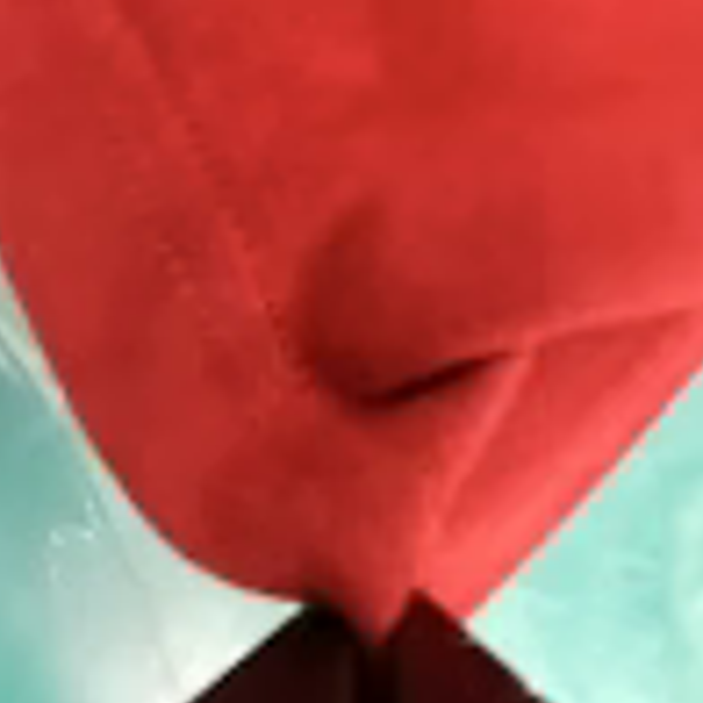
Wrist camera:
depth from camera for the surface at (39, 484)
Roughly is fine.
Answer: approximately 25 cm
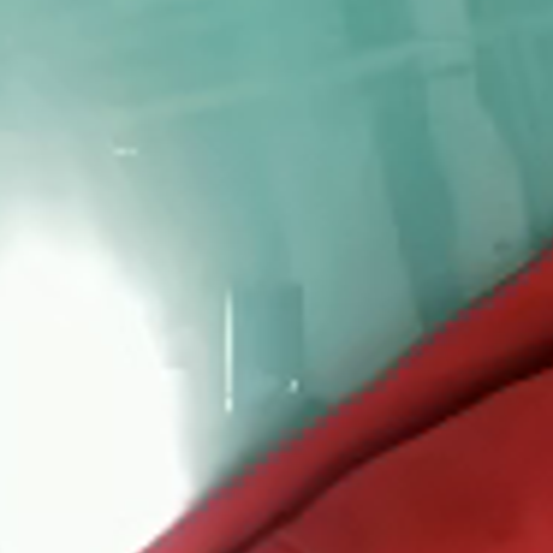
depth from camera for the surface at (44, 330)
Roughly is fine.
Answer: approximately 40 cm
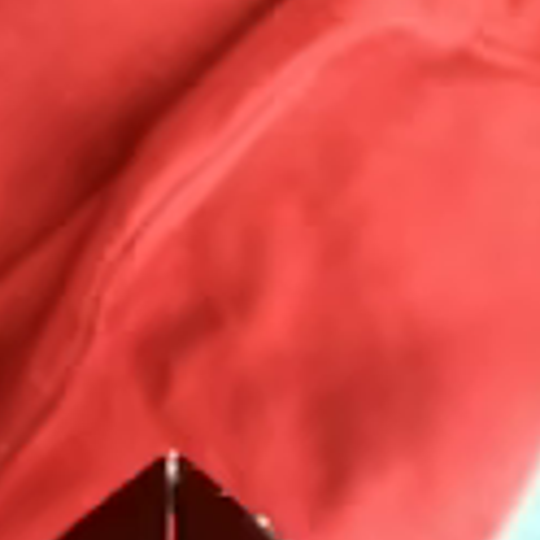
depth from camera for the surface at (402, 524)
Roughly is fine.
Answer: approximately 22 cm
